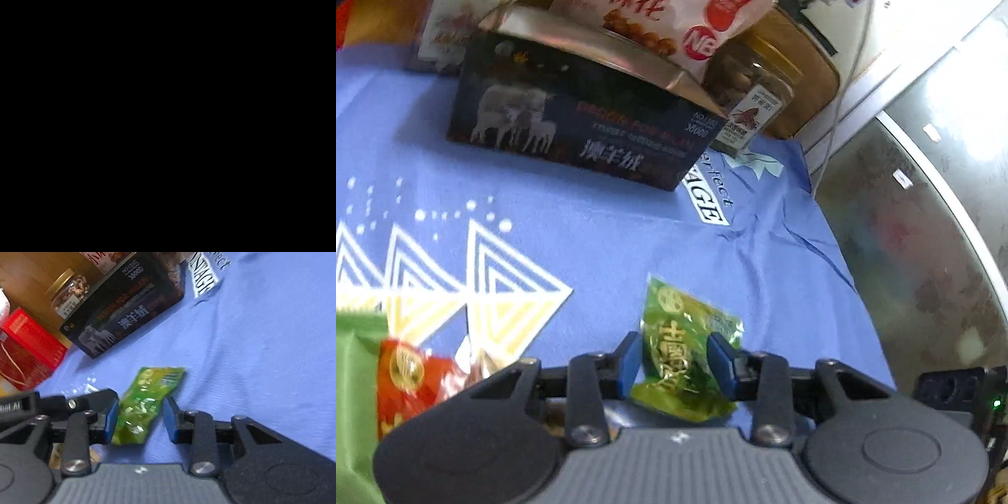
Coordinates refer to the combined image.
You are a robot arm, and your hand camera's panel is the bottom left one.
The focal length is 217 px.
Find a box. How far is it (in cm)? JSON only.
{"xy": [128, 310], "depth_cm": 29.2}
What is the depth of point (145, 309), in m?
0.29
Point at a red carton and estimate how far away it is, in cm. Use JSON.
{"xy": [25, 345], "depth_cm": 49.0}
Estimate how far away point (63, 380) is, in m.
0.41
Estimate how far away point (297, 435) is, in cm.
7.7
